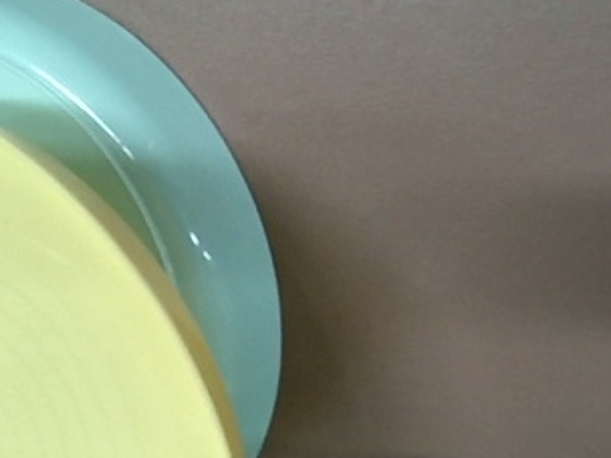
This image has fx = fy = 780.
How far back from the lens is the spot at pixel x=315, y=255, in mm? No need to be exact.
Somewhere near 189 mm.

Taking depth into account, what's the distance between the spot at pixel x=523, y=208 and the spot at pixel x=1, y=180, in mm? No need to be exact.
Approximately 110 mm.

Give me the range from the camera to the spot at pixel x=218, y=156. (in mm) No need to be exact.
The depth is 185 mm.

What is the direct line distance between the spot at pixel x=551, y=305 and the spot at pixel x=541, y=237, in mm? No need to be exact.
About 16 mm, straight-line.

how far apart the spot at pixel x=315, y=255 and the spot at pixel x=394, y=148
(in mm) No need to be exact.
Best guess: 32 mm.

